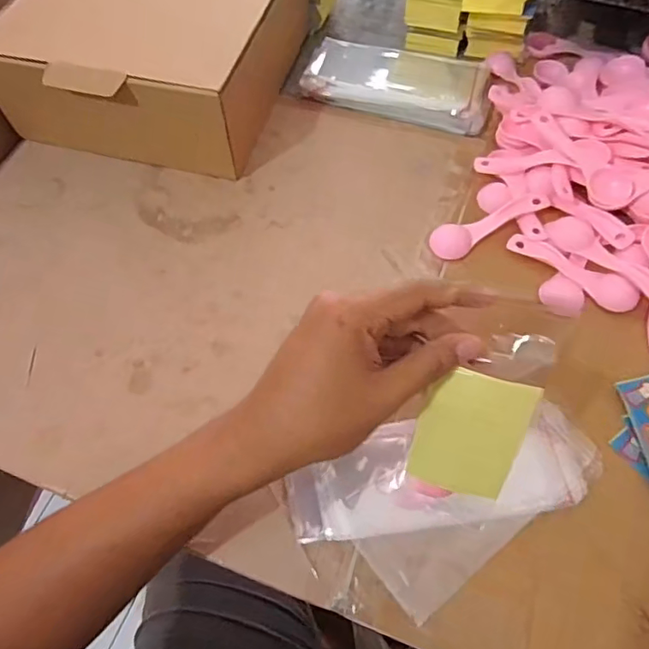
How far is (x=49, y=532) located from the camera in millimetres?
322

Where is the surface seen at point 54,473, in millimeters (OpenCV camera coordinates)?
(-205, 113, 397)

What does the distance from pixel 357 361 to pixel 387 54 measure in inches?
20.29

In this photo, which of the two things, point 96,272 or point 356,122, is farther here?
point 356,122

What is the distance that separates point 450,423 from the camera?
0.327 m

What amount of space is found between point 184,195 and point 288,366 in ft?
1.053

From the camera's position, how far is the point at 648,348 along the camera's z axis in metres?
0.450

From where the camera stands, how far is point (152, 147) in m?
0.645

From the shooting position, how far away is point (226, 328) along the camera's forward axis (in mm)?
460

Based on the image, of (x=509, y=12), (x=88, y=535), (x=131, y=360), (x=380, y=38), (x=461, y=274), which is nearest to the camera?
(x=88, y=535)

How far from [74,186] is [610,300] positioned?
0.514 metres

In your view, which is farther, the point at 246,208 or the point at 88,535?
the point at 246,208

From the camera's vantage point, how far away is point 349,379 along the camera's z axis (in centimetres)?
27.7

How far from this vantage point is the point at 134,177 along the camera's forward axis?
55.0 cm

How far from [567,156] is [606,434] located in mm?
250

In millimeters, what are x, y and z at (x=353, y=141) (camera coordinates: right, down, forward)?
(29, -192, 570)

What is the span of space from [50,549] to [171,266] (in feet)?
0.841

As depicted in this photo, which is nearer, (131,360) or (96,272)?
(131,360)

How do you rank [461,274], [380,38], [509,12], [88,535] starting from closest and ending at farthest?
[88,535] → [461,274] → [509,12] → [380,38]

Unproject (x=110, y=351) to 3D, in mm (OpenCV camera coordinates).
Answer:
(-183, 23, 452)

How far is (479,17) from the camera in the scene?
0.589 metres

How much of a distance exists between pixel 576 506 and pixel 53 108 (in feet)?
2.020

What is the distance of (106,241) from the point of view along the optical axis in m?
0.508
